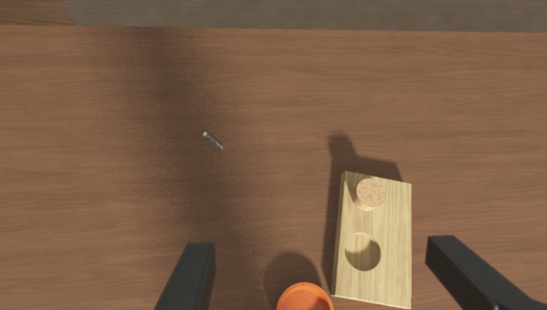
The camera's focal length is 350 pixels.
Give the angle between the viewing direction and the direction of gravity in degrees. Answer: Approx. 23°.
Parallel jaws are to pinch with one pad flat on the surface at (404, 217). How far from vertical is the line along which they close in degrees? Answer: Approx. 0°.
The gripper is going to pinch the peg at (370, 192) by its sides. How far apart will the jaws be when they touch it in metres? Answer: Approx. 0.03 m.
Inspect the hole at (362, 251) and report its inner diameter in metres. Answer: Approx. 0.03 m.
